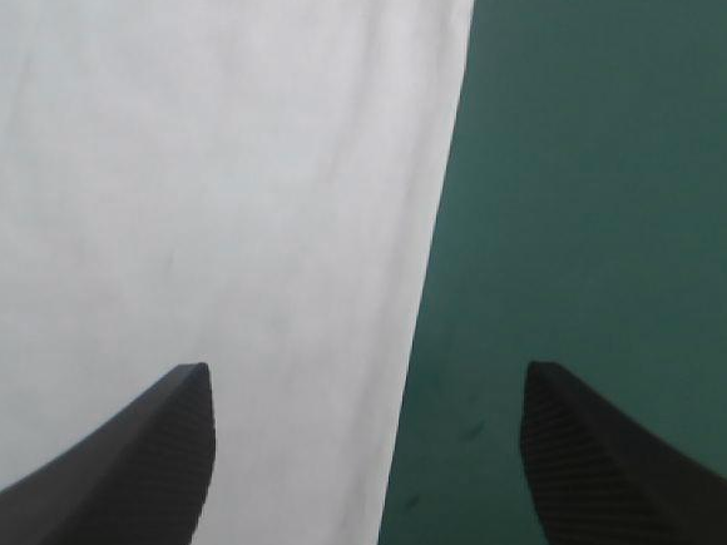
In camera coordinates, the shirt at [182, 159] has a depth of 22.8 centimetres.
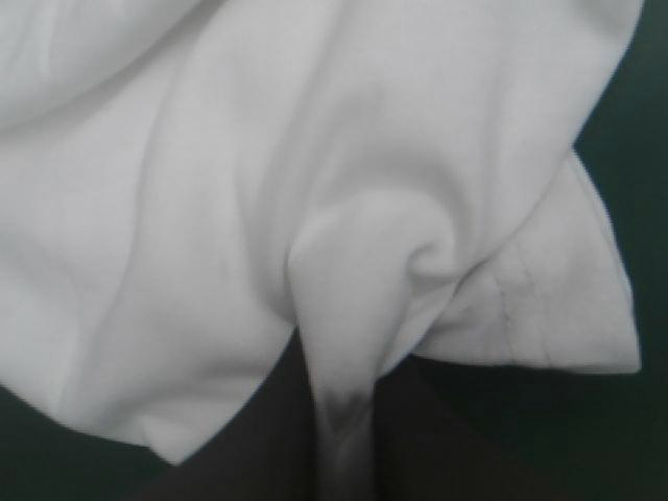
In camera coordinates, the spot at [306, 396] has a depth of 8.7 centimetres.
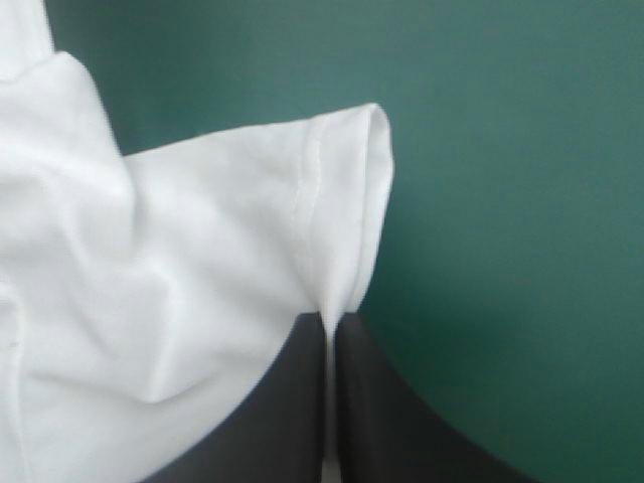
In camera coordinates, the sleeve at [253, 201] has a depth of 15.5 centimetres.
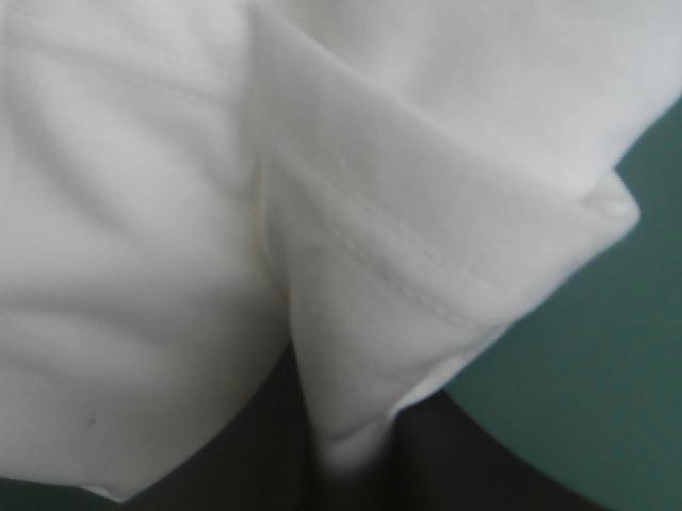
In camera coordinates, the T-shirt at [161, 213] has a depth of 12.8 centimetres.
